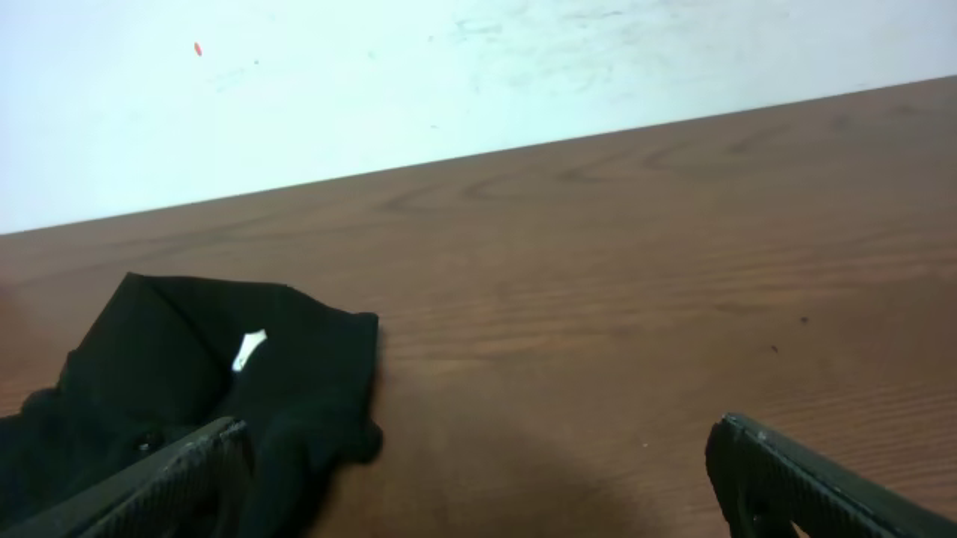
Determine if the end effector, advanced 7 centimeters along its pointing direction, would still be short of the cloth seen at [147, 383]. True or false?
True
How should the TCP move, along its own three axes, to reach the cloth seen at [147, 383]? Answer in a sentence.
In the end effector's own frame, reaching the cloth seen at [147, 383] takes a move of 18.3 centimeters left, 10.0 centimeters down and 13.8 centimeters forward.
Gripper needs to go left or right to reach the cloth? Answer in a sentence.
To line up with the cloth, the gripper must shift left.
